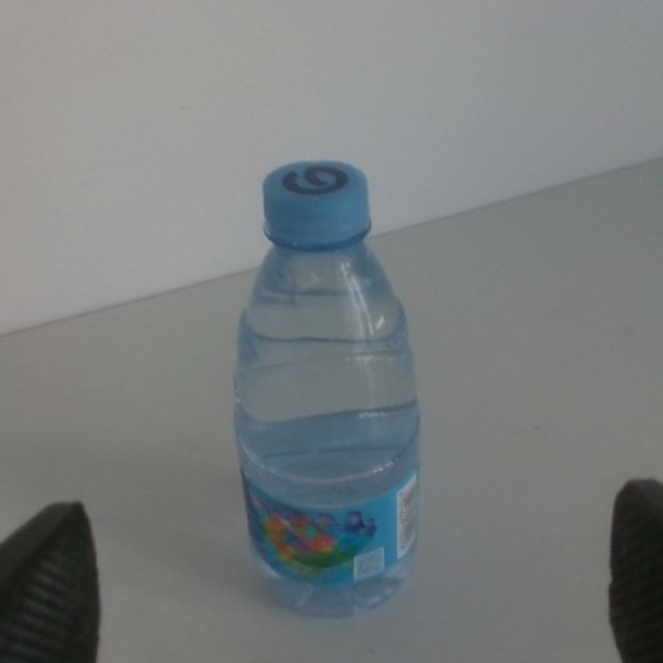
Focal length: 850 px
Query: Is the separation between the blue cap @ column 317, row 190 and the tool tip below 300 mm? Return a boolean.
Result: True
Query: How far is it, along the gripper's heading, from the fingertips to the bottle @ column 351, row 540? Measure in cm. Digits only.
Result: 14.3
